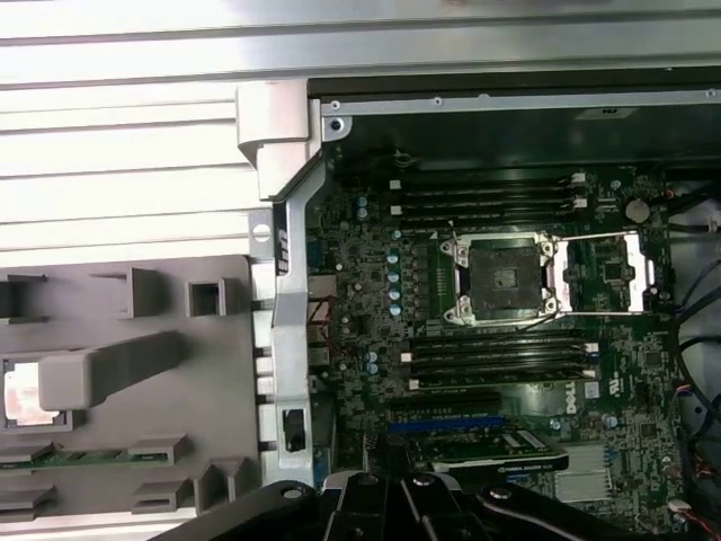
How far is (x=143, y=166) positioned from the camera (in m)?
0.380

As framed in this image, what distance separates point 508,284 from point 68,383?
1.013 feet

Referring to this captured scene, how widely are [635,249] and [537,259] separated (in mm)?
70

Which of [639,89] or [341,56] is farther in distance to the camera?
[341,56]

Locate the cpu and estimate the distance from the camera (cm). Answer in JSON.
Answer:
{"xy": [20, 397], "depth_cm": 35.2}

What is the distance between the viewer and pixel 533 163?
0.363m

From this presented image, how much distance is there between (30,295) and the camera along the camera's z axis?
371 millimetres

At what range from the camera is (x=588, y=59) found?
38.7cm

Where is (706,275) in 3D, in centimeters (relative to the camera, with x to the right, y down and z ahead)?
(30.2, -0.1, 38.3)

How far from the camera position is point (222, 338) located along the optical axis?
373 millimetres

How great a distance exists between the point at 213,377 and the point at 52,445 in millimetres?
144

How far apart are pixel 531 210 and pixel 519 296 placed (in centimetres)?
7.2

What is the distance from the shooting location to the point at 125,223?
1.245 ft

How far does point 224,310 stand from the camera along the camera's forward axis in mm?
336

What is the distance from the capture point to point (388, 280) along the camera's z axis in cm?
36.0

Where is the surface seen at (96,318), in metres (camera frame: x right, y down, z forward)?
(-0.220, 0.035, 0.371)

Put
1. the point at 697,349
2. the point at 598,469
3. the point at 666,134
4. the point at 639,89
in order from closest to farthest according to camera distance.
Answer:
the point at 639,89, the point at 666,134, the point at 598,469, the point at 697,349

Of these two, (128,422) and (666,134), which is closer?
(666,134)
